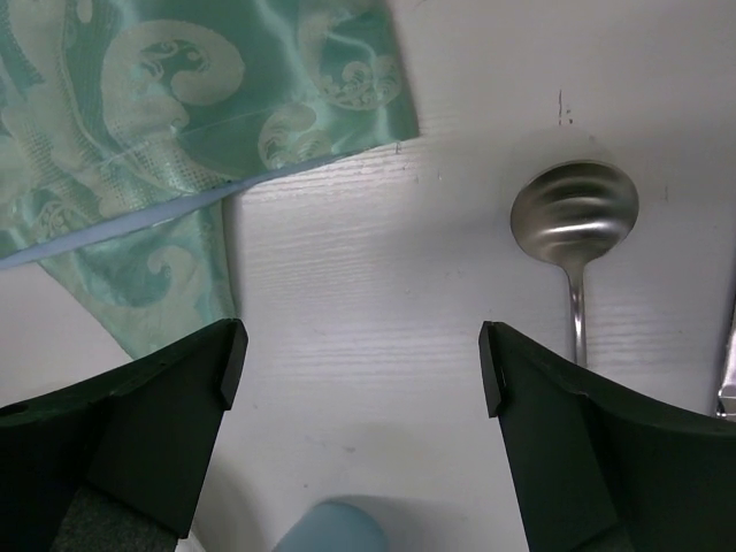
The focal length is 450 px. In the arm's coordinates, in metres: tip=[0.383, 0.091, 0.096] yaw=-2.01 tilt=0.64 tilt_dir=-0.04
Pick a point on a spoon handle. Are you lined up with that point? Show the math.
Spoon handle: pixel (573, 275)
Where the gripper would land if lowered vertically: (411, 267)
Offset right in the image ≈ 0.074 m
Offset up in the image ≈ 0.002 m
Image right, in the arm's axes = (cos(yaw), sin(yaw)) = (cos(-2.01), sin(-2.01)) = (-0.425, -0.905)
Image up, in the arm's axes = (-sin(yaw), cos(yaw)) = (0.905, -0.425)
Move = offset right · image right + offset up · image up = 0.074 · (-0.425, -0.905) + 0.002 · (0.905, -0.425) = (-0.030, -0.068) m
Target = tip + move = (0.383, 0.091) + (-0.030, -0.068) = (0.353, 0.023) m
Distance to move = √((-0.030)² + (-0.068)²) = 0.074 m
Lined up (within 0.02 m)? 0.074 ≥ 0.02, so no
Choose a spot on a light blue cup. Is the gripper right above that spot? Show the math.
Light blue cup: pixel (336, 526)
Where the gripper would land if lowered vertically: (411, 267)
Offset right in the image ≈ -0.039 m
Offset up in the image ≈ -0.160 m
Image right, in the arm's axes = (cos(yaw), sin(yaw)) = (cos(-2.01), sin(-2.01)) = (-0.425, -0.905)
Image up, in the arm's axes = (-sin(yaw), cos(yaw)) = (0.905, -0.425)
Move = offset right · image right + offset up · image up = -0.039 · (-0.425, -0.905) + (-0.160) · (0.905, -0.425) = (-0.128, 0.103) m
Target = tip + move = (0.383, 0.091) + (-0.128, 0.103) = (0.255, 0.194) m
Distance to move = √((-0.128)² + 0.103²) = 0.164 m
Lined up (within 0.02 m)? 0.164 ≥ 0.02, so no
